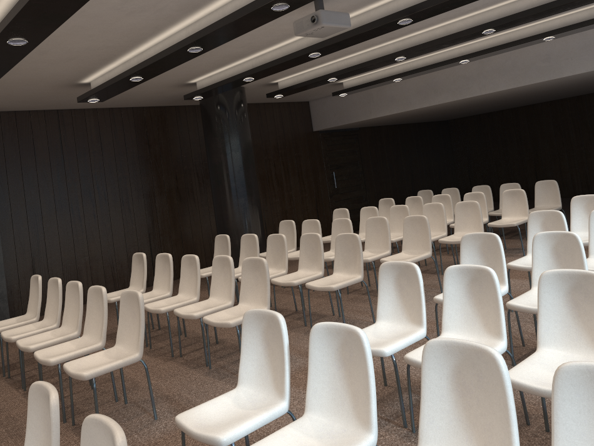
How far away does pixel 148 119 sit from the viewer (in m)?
9.70

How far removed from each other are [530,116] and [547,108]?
489mm

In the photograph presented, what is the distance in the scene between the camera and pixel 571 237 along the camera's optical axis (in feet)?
13.7

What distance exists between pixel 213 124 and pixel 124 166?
183 cm

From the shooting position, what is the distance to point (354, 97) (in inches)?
443

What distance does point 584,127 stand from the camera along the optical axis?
518 inches

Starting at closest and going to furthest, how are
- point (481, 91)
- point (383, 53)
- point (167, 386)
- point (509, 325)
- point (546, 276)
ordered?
1. point (546, 276)
2. point (509, 325)
3. point (167, 386)
4. point (383, 53)
5. point (481, 91)

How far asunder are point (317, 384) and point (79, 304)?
3.26 m

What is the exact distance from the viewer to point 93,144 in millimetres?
9059

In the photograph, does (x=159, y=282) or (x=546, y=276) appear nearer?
(x=546, y=276)

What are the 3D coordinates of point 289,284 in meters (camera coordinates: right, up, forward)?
(-0.08, -0.64, 6.01)

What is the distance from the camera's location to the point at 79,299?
525cm

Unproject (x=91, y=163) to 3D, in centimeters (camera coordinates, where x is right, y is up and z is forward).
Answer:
(-342, 99, 905)

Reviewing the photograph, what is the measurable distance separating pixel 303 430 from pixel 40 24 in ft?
10.4

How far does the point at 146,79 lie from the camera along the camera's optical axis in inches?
242

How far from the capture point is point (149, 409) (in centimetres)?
440

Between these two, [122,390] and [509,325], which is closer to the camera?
[509,325]

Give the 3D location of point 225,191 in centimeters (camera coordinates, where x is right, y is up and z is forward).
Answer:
(-116, 51, 890)

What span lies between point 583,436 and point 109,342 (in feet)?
18.2

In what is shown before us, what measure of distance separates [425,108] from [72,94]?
250 inches

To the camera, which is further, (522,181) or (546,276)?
(522,181)

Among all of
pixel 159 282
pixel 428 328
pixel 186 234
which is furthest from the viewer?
pixel 186 234

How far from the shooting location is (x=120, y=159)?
936cm
